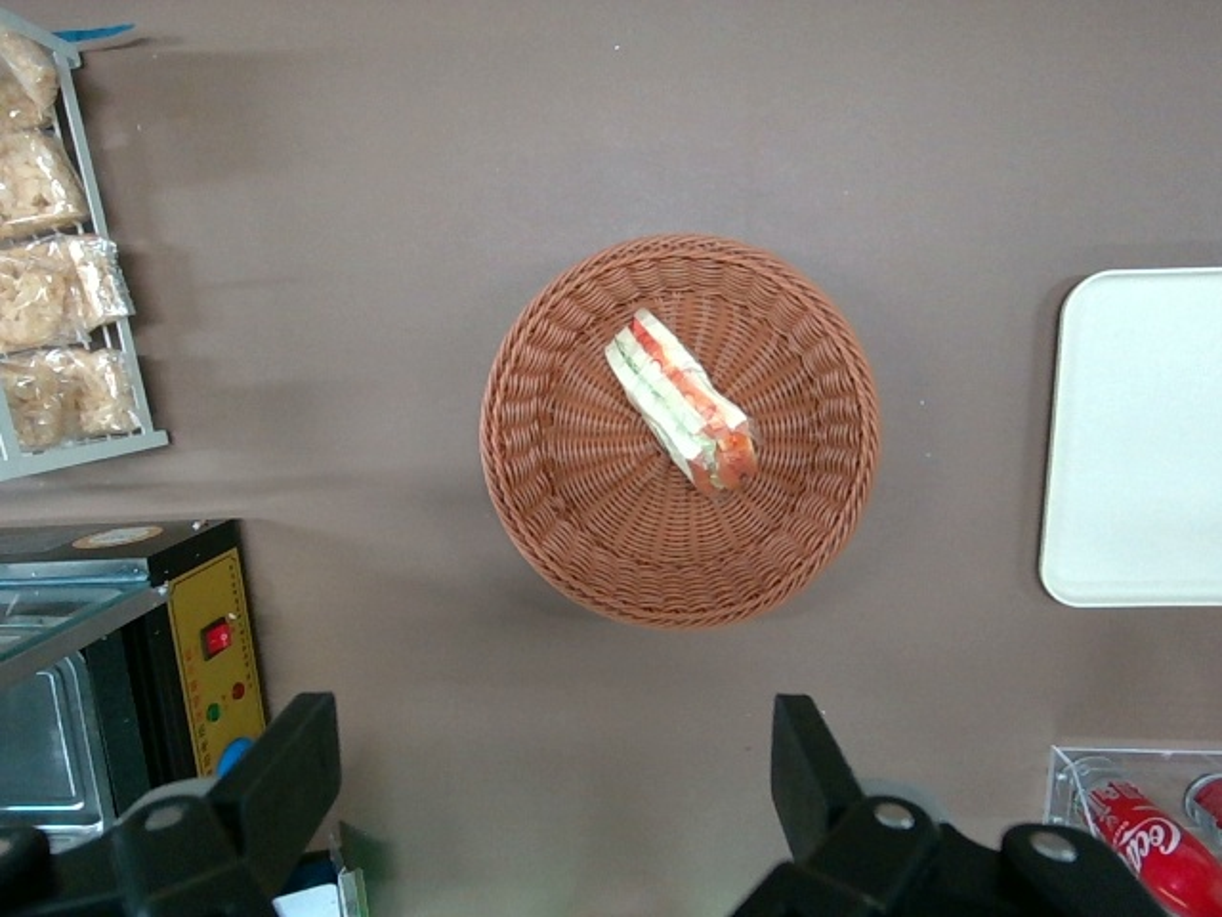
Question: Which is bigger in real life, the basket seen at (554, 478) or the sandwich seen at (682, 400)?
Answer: basket

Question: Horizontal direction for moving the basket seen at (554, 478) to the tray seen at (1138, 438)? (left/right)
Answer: right

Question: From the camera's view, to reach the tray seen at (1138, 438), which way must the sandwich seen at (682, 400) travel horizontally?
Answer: right

